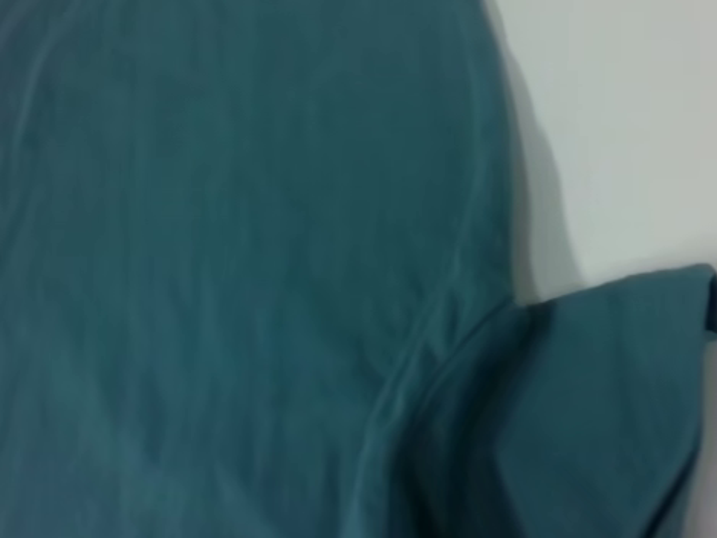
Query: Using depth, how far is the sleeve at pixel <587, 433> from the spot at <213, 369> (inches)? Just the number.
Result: 5.2
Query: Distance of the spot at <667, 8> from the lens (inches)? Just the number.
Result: 10.9
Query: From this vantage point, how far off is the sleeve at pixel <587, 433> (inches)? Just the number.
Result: 9.2
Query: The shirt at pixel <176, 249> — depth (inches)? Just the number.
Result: 13.8
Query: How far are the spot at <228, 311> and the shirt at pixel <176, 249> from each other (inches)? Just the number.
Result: 1.7
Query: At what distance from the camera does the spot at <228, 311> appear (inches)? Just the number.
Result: 12.6
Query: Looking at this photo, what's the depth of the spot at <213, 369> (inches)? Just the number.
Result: 12.3
